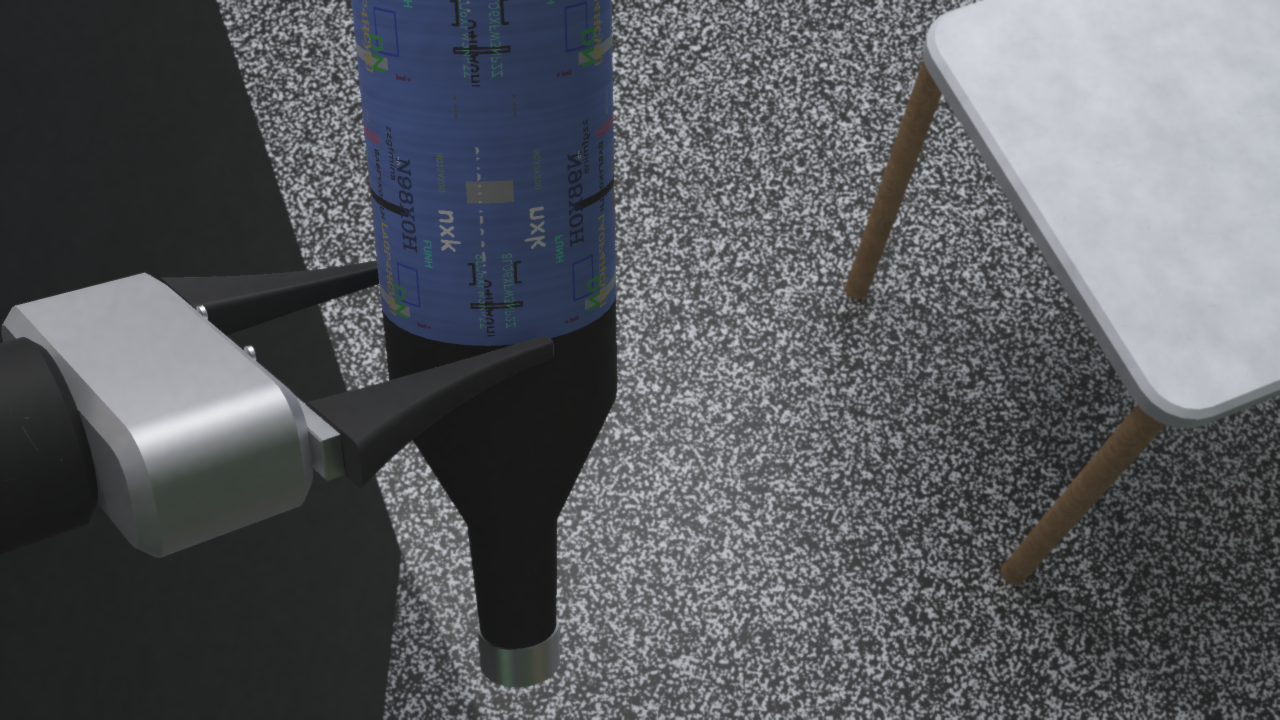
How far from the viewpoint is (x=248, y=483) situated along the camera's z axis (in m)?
0.361

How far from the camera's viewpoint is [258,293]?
451 millimetres

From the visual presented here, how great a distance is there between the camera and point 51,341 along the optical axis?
1.282ft

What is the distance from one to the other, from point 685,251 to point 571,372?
1271 millimetres

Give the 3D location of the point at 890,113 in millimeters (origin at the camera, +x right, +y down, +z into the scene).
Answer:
(320, -315, 1808)

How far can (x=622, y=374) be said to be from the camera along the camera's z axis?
1.625 metres

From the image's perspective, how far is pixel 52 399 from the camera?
0.361 meters

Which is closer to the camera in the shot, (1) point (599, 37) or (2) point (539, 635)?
(1) point (599, 37)

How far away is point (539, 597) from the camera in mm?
503

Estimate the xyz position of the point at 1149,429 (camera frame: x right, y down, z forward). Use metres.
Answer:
(0.418, 0.057, 1.161)

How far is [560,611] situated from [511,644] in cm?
100.2

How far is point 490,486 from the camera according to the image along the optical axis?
0.461 metres

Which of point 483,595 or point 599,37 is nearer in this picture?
point 599,37

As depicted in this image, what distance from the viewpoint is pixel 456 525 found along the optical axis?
1535mm

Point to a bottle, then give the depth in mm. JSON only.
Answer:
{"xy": [498, 269], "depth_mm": 417}

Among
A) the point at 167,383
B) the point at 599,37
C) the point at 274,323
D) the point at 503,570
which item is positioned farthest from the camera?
the point at 274,323

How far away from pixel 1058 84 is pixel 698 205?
0.564 metres

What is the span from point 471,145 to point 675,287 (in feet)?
4.214
